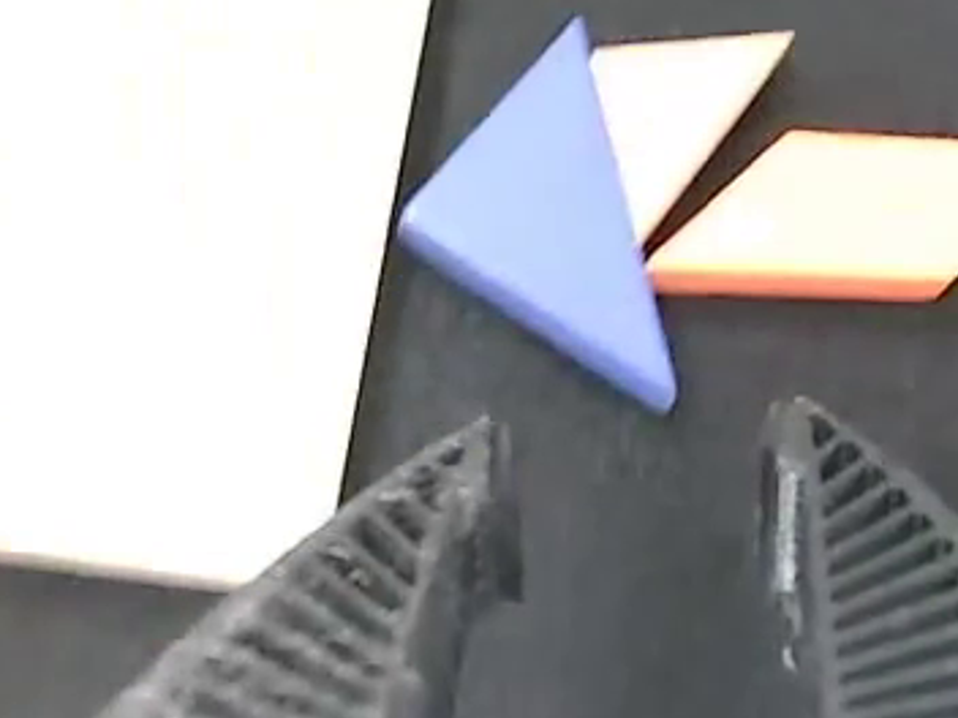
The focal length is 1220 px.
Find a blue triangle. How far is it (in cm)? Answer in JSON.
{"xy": [521, 216], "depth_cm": 18.4}
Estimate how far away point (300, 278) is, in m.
0.178
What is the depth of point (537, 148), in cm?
19.0
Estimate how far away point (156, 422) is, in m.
0.166
